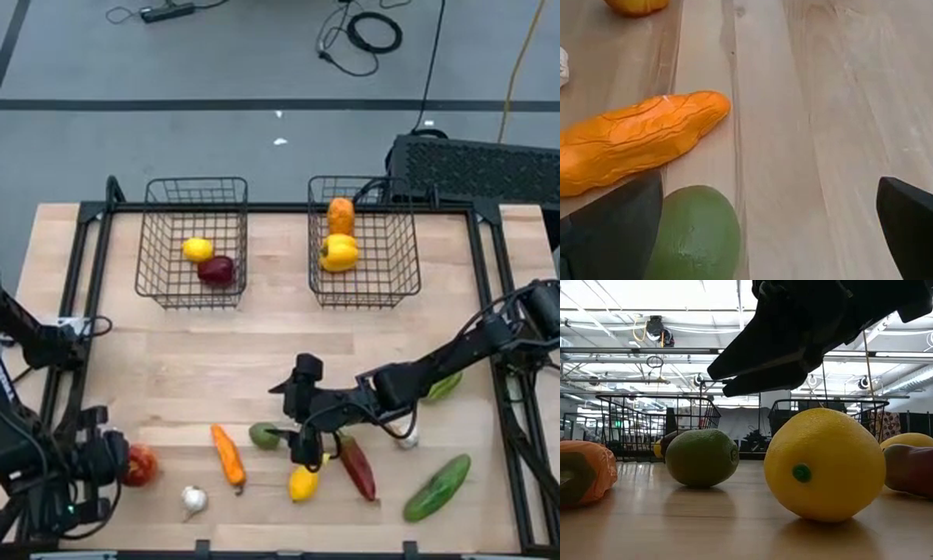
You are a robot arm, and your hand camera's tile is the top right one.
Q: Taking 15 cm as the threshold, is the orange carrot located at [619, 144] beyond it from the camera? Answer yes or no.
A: Yes.
